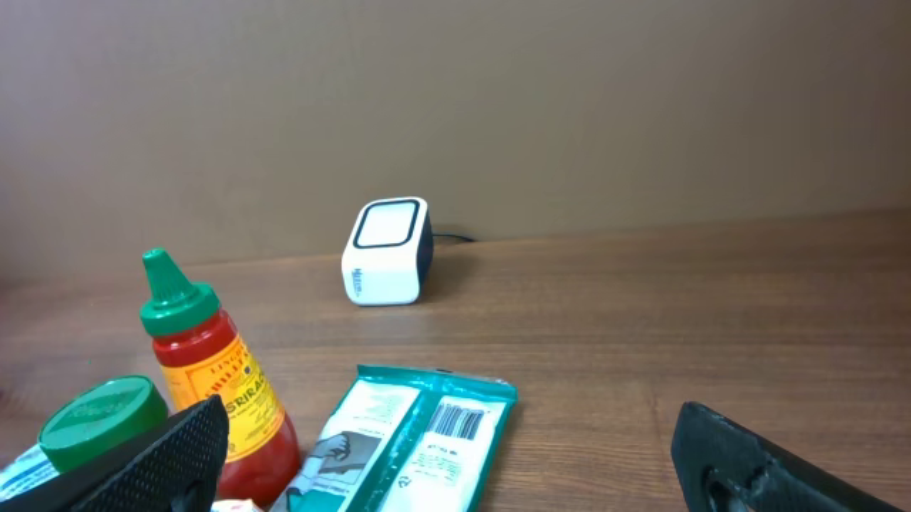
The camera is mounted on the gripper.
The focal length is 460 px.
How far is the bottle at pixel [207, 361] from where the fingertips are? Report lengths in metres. 0.220 m.
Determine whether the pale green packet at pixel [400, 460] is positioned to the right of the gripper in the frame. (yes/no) No.
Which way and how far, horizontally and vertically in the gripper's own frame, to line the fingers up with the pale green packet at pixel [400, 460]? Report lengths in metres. 0.034 m to the left, then 0.174 m down.
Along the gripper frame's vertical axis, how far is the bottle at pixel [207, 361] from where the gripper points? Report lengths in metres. 0.094 m down.
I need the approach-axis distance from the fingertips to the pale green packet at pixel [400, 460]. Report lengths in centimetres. 14.5 cm.
